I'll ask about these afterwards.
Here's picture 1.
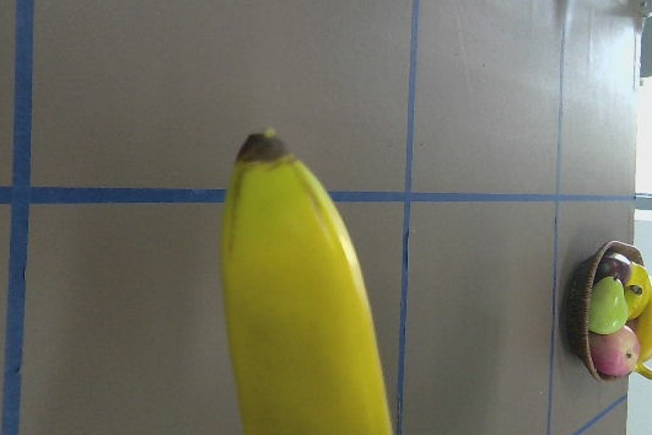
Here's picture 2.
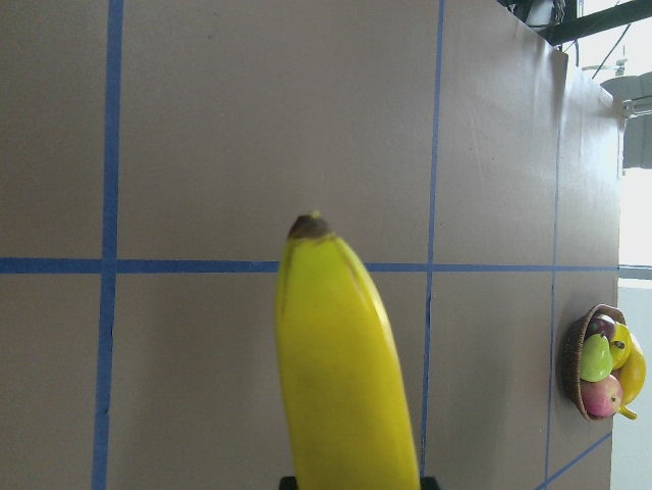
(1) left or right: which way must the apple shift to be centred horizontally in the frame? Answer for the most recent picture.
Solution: Left.
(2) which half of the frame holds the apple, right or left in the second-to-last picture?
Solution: Right.
